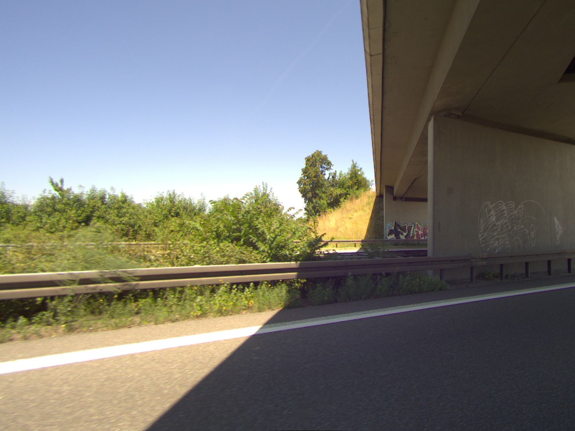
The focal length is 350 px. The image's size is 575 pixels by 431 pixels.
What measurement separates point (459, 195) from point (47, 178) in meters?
30.1

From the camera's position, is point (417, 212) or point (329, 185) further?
point (329, 185)

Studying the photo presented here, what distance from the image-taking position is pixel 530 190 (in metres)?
11.9

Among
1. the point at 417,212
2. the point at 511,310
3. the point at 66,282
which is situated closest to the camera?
the point at 66,282

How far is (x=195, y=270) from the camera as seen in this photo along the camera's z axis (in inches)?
231

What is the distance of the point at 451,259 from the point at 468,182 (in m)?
3.00

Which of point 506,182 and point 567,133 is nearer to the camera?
point 506,182

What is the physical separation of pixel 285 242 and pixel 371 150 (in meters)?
16.5

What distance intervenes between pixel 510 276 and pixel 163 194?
27824mm

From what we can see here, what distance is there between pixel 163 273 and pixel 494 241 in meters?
10.0

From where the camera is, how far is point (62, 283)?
16.3 ft

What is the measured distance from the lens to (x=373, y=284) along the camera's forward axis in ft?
23.7

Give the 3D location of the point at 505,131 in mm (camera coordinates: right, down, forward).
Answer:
(7147, -2659, 11195)

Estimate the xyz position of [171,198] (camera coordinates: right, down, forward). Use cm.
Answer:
(-1031, -146, 3247)

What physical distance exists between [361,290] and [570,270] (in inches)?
311

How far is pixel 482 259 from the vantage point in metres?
9.04

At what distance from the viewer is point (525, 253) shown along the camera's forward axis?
10.1m

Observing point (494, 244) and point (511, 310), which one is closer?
point (511, 310)

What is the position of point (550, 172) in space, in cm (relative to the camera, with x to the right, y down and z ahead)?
(965, -151, 1242)

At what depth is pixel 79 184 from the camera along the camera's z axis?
28.4 metres

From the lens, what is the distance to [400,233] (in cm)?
3771

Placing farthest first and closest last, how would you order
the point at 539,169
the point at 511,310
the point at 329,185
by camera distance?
the point at 329,185 → the point at 539,169 → the point at 511,310

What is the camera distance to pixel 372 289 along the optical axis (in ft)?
23.1
